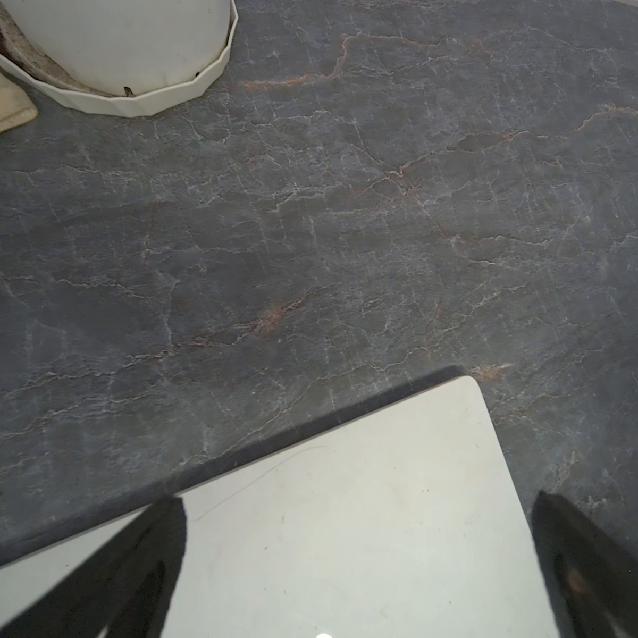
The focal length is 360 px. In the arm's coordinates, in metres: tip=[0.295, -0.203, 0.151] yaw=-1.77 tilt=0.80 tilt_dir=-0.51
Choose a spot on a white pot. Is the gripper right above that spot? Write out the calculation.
White pot: at (136, 45)
Going straight down, the gripper lands at: (287, 468)
Gap right in the image ≈ -0.102 m
Gap up in the image ≈ 0.217 m
Image right, in the arm's axes = (cos(yaw), sin(yaw)) = (cos(-1.77), sin(-1.77)) = (-0.198, -0.980)
Image up, in the arm's axes = (-sin(yaw), cos(yaw)) = (0.980, -0.198)
Move = gap right × image right + gap up × image up = -0.102 × (-0.198, -0.980) + 0.217 × (0.980, -0.198) = (0.233, 0.057) m
New position = tip + move = (0.295, -0.203) + (0.233, 0.057) = (0.528, -0.146) m
Distance to move = √(0.233² + 0.057²) = 0.240 m
Lined up (within 0.02 m)? 0.240 ≥ 0.02, so no
